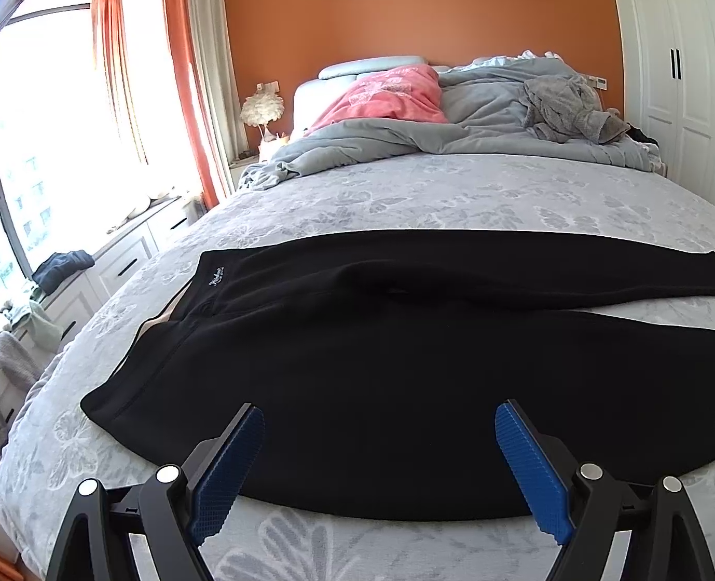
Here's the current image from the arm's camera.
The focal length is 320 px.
- Please report the distance between the lens and the spot at pixel (499, 93). [centimeters] No need to be exact. Don't use digits.
- one hundred seventeen centimetres
- What depth does the camera see the spot at pixel (328, 173) at (centimeters)? No need to be exact. Don't use digits.
- ninety-five centimetres
- Tell me by how much the spot at pixel (280, 389) is farther from the camera than the spot at pixel (483, 534). [centimeters] No need to be exact. Don't use digits.
- eleven centimetres
- Distance from camera to the spot at pixel (530, 568) minus distance to the spot at pixel (219, 468): what is it (centimeters)? No need to be exact. Don't use digits.
- three centimetres
- please estimate depth for the spot at pixel (450, 275)
[centimeters] No need to be exact. Don't use digits.
- thirty centimetres
